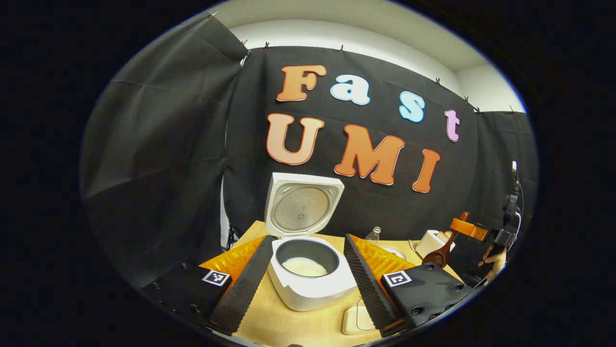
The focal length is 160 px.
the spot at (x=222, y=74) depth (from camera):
62 cm
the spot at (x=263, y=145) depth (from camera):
87 cm
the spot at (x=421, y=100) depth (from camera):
67 cm
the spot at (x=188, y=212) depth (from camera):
63 cm
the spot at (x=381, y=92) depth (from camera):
71 cm
